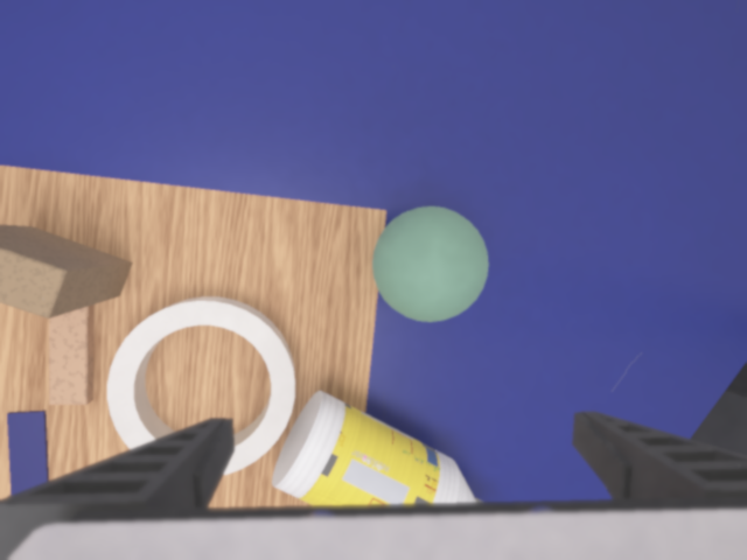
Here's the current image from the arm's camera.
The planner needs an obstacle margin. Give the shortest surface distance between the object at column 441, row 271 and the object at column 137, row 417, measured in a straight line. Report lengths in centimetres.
6.4
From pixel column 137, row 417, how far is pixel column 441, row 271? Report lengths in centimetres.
18.8
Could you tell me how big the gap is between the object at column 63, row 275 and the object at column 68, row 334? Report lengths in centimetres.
0.7
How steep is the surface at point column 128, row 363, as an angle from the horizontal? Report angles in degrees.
0
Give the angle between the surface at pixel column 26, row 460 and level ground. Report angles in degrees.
0
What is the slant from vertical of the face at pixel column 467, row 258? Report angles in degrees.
66
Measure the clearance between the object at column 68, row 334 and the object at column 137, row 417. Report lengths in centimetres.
1.5
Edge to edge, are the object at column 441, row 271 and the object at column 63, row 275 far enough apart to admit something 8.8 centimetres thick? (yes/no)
Yes
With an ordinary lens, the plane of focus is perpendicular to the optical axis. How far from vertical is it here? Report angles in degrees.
80
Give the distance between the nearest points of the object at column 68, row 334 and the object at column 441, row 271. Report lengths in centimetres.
16.3
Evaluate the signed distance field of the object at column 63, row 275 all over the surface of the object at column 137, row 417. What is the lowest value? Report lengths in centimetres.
2.1
